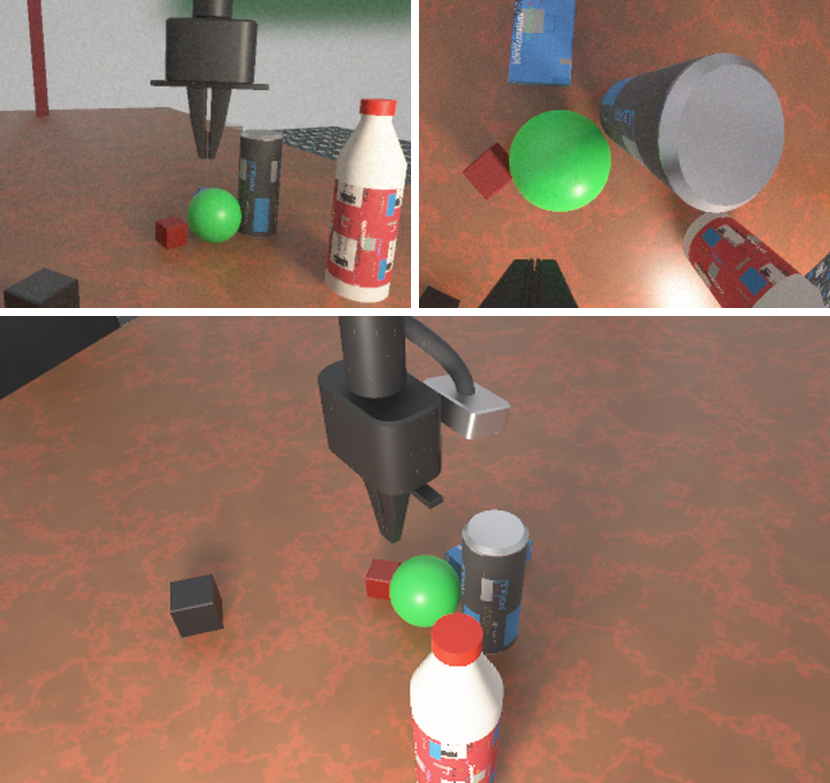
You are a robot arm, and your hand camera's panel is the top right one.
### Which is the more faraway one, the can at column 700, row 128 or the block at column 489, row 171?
The block.

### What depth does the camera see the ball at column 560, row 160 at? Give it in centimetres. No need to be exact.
14 cm.

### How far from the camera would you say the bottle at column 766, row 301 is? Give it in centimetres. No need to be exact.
13 cm.

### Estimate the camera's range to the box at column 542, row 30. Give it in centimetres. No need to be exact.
15 cm.

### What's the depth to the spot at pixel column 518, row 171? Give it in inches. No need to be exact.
6 in.

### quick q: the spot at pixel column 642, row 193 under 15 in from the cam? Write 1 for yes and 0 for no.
1

